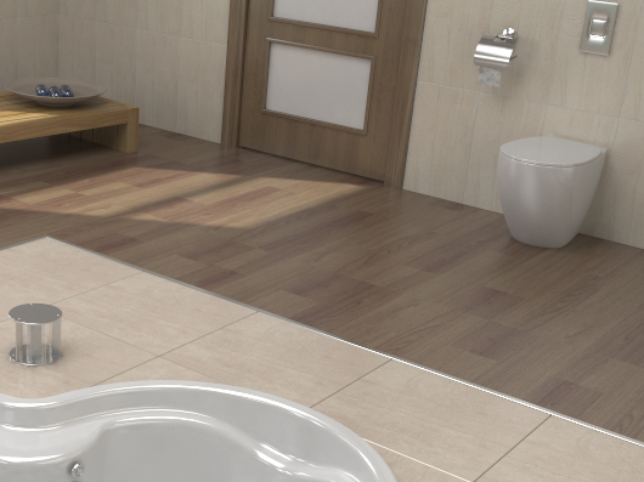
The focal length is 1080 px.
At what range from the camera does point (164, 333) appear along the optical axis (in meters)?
3.26

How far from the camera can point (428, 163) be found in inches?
196

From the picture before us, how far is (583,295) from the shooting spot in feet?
12.9

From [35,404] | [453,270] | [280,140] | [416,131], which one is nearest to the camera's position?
[35,404]

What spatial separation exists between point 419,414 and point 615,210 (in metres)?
1.98

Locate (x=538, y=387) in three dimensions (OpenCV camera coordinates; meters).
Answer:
(0.62, 0.43, 3.16)

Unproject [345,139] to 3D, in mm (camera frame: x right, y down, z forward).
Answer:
(108, -484, 5214)

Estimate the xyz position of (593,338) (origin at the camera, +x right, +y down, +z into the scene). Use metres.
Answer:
(0.87, 0.32, 3.57)

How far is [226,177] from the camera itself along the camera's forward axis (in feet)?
16.4

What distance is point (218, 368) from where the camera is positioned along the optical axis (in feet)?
10.0

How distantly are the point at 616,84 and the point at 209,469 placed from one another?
8.11 feet

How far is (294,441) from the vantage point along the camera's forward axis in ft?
9.33

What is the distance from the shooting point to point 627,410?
3075mm

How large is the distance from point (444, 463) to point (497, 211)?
7.62ft

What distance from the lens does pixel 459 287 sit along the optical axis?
3.90 metres

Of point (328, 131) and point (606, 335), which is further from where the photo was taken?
point (328, 131)

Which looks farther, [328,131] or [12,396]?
[328,131]

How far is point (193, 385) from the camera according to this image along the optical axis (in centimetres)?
290

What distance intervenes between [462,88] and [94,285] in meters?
2.02

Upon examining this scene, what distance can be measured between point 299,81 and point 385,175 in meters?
0.65

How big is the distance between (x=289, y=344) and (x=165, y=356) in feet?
1.30

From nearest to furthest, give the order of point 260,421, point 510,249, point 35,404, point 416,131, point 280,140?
point 35,404, point 260,421, point 510,249, point 416,131, point 280,140

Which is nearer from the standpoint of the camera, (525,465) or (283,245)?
(525,465)
